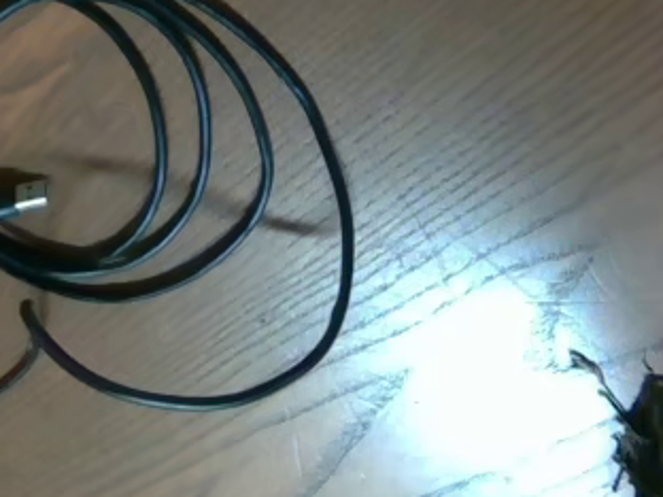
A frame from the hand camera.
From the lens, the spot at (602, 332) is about 28.2 cm away.
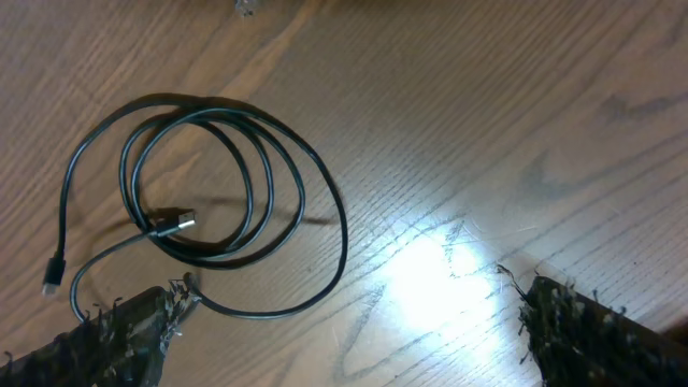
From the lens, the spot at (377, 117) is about 25.6 cm away.
